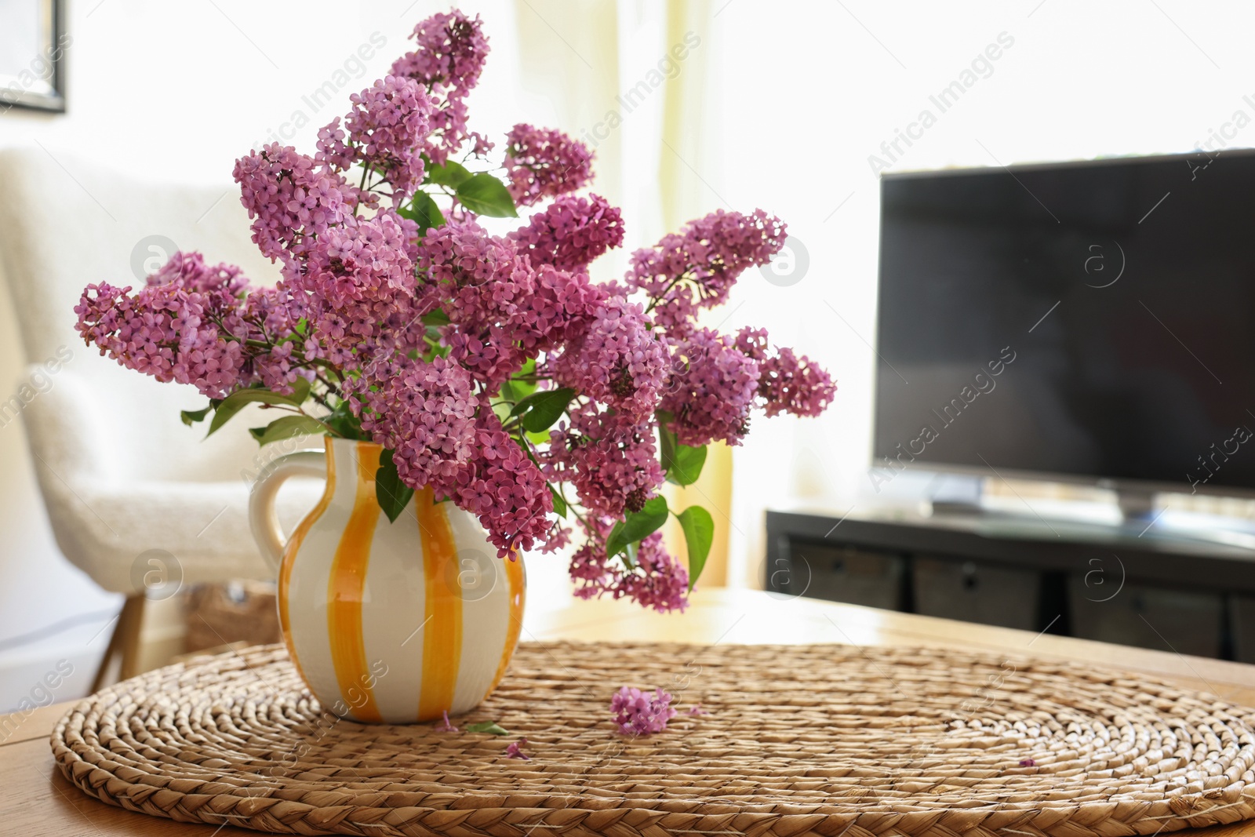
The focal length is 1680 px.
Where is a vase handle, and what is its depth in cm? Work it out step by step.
Position in the image: (269, 495)
Edges: (257, 547), (299, 451)
Span in pixels = sqrt((299 - 257)^2 + (547 - 451)^2) = 105 px
True span: about 6.8 cm
Depth = focal length * true span / span in pixels = 1680 * 6.8 / 105 = 108.8 cm
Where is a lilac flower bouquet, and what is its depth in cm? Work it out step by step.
Position in the image: (477, 325)
Edges: (88, 288), (816, 413)
Span in pixels = sqrt((816 - 88)^2 + (413 - 288)^2) = 739 px
True span: about 43.0 cm
Depth = focal length * true span / span in pixels = 1680 * 43.0 / 739 = 97.8 cm
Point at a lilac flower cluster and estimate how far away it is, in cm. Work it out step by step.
Position in the image: (703, 263)
Edges: (649, 295), (778, 219)
Span in pixels = sqrt((778 - 649)^2 + (295 - 219)^2) = 150 px
True span: about 9.4 cm
Depth = focal length * true span / span in pixels = 1680 * 9.4 / 150 = 105.3 cm
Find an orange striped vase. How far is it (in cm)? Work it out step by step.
Position in the image: (388, 594)
Edges: (273, 463), (481, 699)
Span in pixels = sqrt((481 - 273)^2 + (699 - 463)^2) = 315 px
True span: about 19.5 cm
Depth = focal length * true span / span in pixels = 1680 * 19.5 / 315 = 104.0 cm
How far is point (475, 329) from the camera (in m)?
0.960
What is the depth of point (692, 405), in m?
1.013
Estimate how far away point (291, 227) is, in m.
0.951
